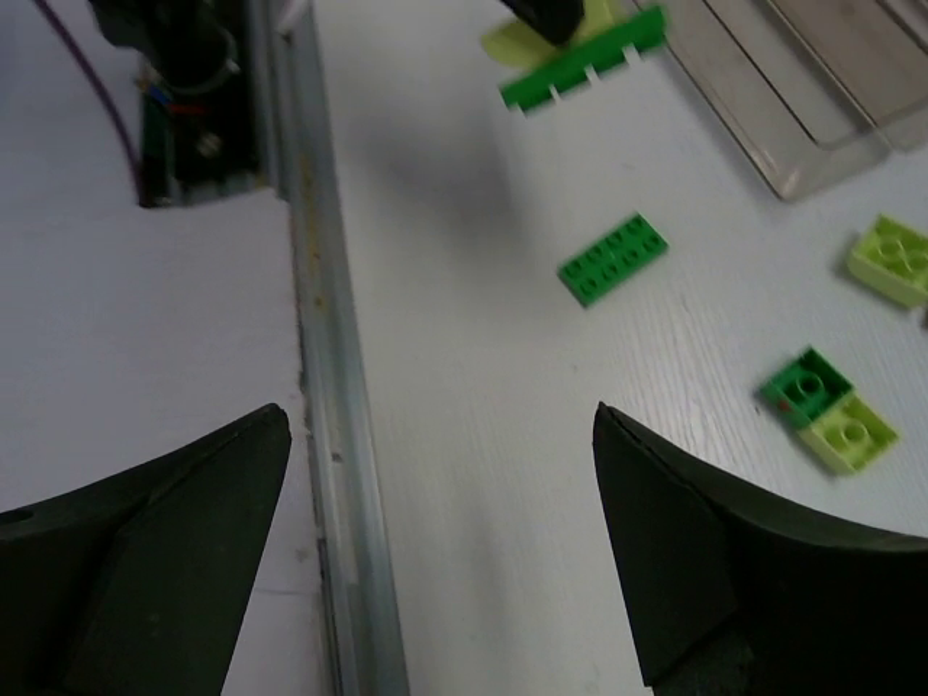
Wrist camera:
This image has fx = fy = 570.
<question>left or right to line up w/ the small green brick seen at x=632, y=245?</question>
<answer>Right.</answer>
